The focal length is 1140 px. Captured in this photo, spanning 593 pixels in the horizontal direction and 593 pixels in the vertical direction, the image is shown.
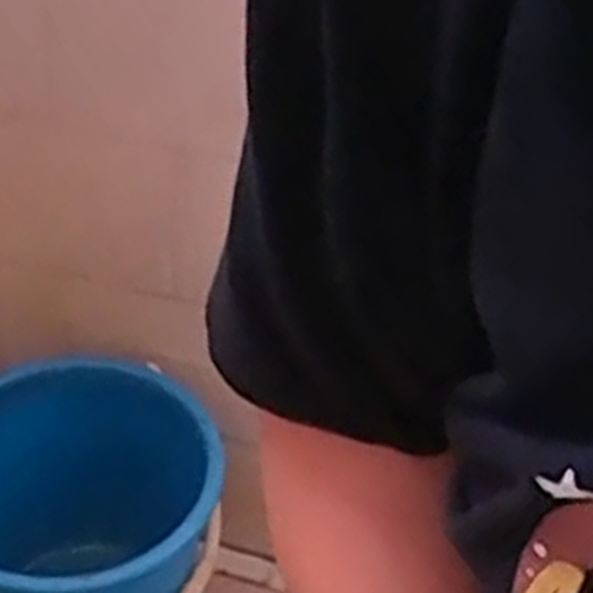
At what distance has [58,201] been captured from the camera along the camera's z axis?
132.0 centimetres

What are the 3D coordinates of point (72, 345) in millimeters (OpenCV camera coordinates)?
(-298, 66, 1499)

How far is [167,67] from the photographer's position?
1.13 metres

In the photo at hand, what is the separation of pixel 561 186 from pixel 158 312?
121.8 cm

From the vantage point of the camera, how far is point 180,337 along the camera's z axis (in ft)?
4.72

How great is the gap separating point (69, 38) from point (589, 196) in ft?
3.24

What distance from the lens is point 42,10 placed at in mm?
1105

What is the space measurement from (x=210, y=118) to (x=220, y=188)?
8.8 cm

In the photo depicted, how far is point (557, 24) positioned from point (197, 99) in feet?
3.12

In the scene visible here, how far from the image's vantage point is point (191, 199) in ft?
4.08

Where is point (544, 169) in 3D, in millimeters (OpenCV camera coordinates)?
(47, -24, 221)

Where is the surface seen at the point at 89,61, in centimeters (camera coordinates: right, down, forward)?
(-21.1, -24.0, 114.3)

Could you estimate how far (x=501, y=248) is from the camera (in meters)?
0.23

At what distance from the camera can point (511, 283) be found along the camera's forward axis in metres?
0.23

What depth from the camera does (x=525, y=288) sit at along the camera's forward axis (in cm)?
23.2

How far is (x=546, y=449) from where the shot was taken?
239 millimetres
